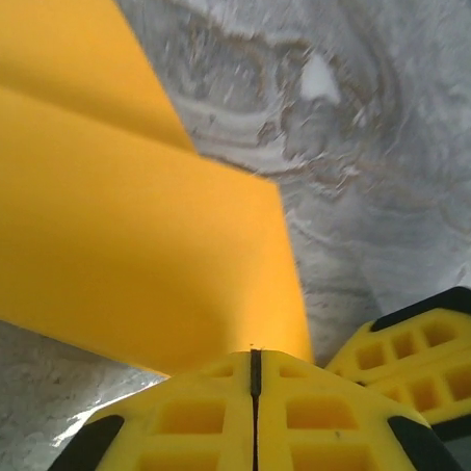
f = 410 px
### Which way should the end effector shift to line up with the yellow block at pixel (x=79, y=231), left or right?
Left

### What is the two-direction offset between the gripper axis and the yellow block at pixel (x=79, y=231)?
Left 3.7 cm / up 3.4 cm

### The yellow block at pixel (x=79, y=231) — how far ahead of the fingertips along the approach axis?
0.6 cm

